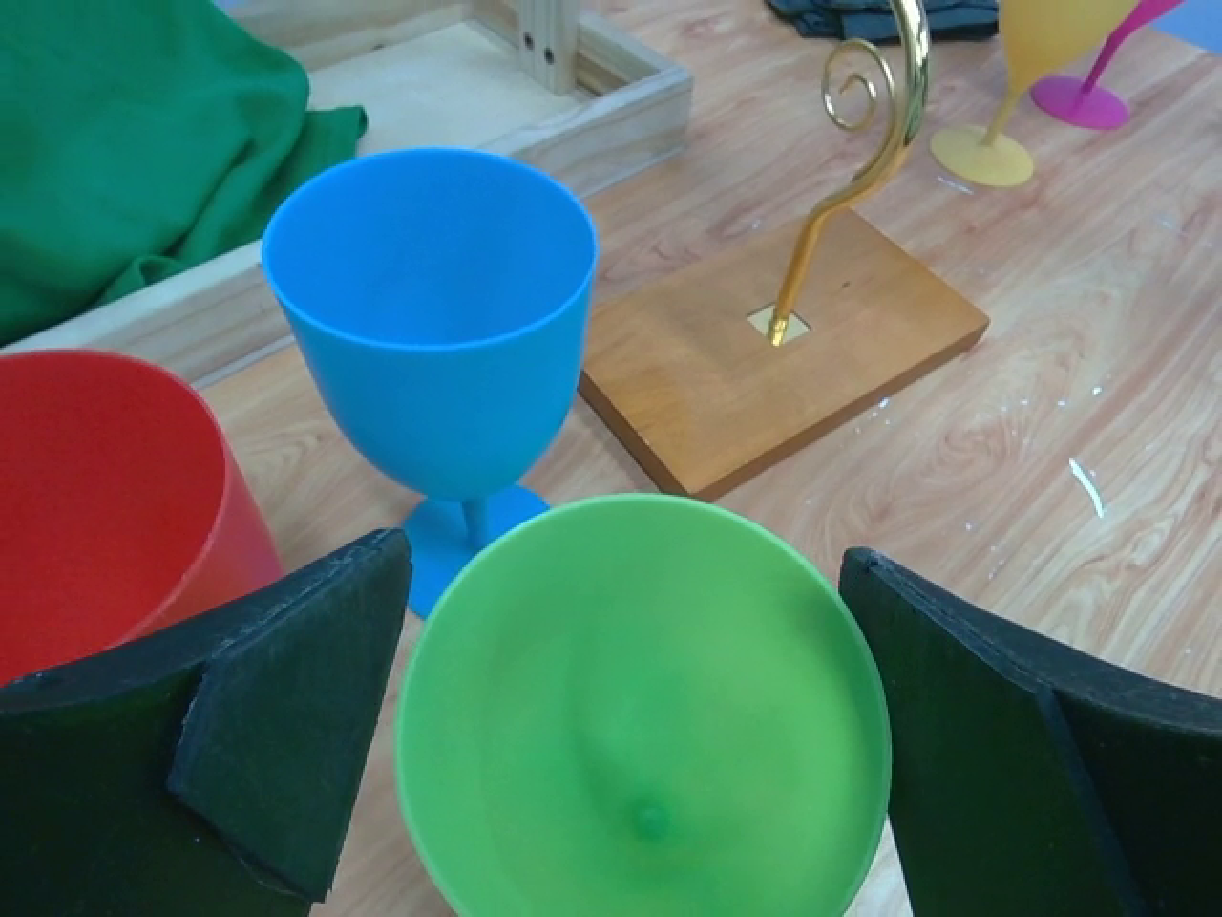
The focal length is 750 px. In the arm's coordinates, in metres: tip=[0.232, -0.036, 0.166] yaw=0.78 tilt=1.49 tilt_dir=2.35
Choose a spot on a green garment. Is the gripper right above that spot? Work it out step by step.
Green garment: pixel (159, 132)
Where the gripper would land: (619, 557)
Offset right in the picture ≈ -0.243 m
Offset up in the picture ≈ 0.282 m
Picture right, in the arm's axes = (cos(yaw), sin(yaw)) = (cos(0.78), sin(0.78)) = (0.711, 0.703)
Picture up, in the arm's axes = (-sin(yaw), cos(yaw)) = (-0.703, 0.711)
Move = offset right × picture right + offset up × picture up = -0.243 × (0.711, 0.703) + 0.282 × (-0.703, 0.711) = (-0.371, 0.030) m
Target = tip + move = (0.232, -0.036) + (-0.371, 0.030) = (-0.139, -0.006) m
Distance to move = √((-0.371)² + 0.030²) = 0.372 m
Lined up (within 0.02 m)? 0.372 ≥ 0.02, so no
